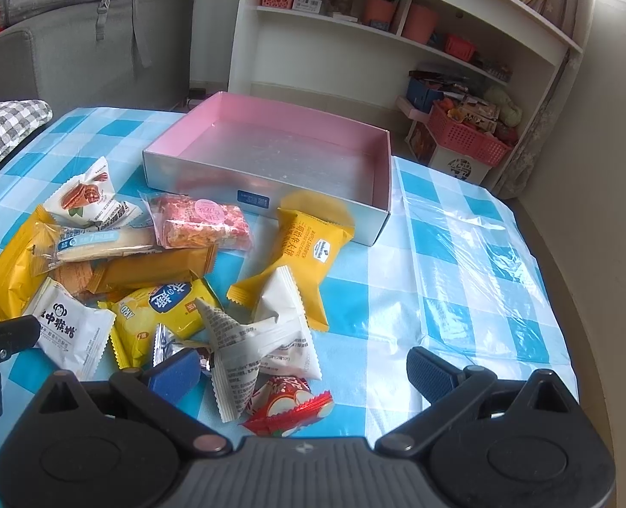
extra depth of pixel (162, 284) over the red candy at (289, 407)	0.061 meters
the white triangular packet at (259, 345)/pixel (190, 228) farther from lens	pixel (190, 228)
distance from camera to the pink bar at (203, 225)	0.232 meters
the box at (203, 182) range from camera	0.291 meters
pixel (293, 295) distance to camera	0.202 meters
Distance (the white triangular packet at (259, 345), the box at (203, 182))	0.190 meters
